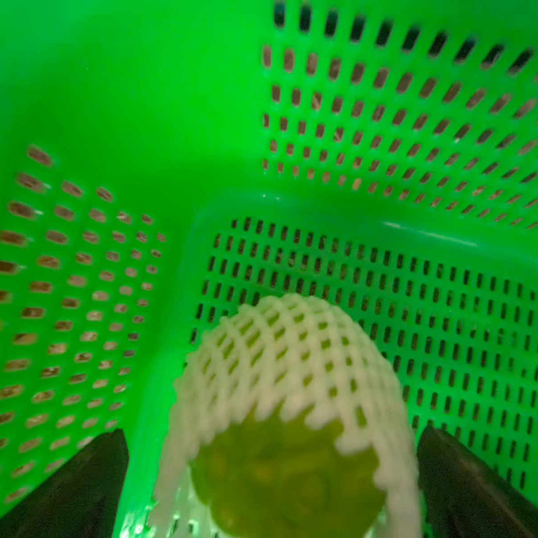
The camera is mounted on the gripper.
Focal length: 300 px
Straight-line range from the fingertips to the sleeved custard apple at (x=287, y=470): 1 inch.
